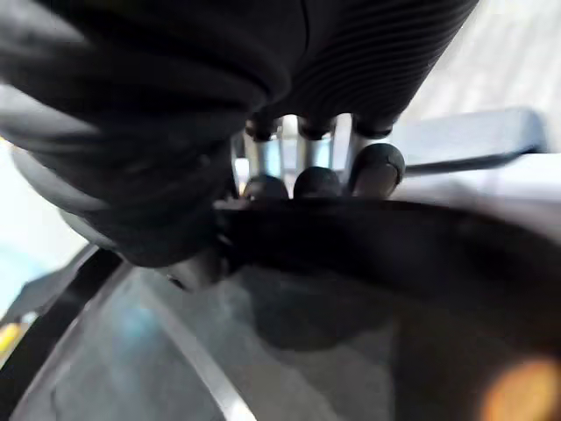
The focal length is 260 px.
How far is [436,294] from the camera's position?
0.09 metres

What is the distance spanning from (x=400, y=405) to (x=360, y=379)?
14 mm

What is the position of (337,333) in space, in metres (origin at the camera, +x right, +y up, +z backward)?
(0.023, -0.041, -0.096)

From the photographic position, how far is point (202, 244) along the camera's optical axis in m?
0.09

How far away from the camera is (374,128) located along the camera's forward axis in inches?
3.85

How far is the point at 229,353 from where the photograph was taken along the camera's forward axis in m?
0.11

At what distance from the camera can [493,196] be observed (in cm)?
10.2

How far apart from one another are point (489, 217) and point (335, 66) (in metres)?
0.07

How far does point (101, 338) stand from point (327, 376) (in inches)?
5.90

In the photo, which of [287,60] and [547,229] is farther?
[547,229]

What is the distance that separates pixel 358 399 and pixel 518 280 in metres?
0.06

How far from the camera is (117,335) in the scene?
161 millimetres

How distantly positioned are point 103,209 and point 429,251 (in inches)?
3.68

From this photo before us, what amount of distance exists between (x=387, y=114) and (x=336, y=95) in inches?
0.92

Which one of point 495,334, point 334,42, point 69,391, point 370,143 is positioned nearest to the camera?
point 334,42

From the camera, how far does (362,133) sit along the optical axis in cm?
10.4

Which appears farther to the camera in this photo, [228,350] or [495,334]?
[228,350]

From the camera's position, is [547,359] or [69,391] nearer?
[547,359]

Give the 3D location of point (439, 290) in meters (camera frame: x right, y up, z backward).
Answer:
(0.058, -0.024, -0.092)

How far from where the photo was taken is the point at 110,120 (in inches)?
1.78

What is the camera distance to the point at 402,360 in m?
0.09

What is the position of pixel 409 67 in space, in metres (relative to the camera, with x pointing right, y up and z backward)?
(0.031, 0.035, -0.060)

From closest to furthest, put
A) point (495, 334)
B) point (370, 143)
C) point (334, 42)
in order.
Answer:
1. point (334, 42)
2. point (495, 334)
3. point (370, 143)
